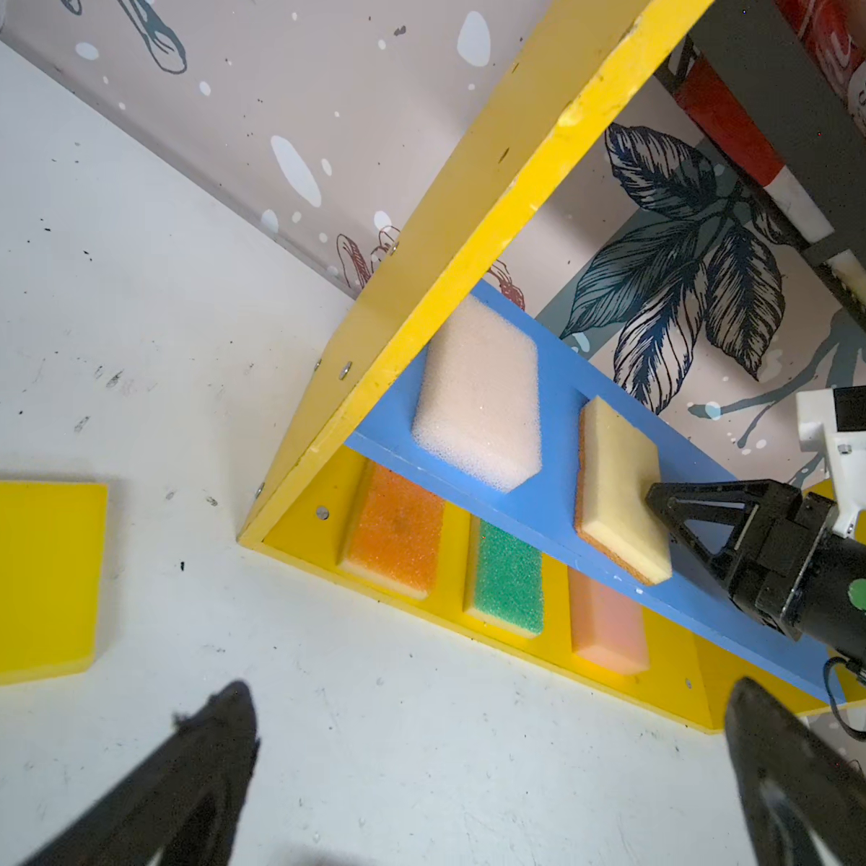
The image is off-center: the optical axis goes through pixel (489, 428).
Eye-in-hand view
Assuming camera axes x right, y up, z backward, what's the position vector of the pale yellow sponge with respect to the gripper fingertips, in cm?
(9.1, 1.3, -24.1)
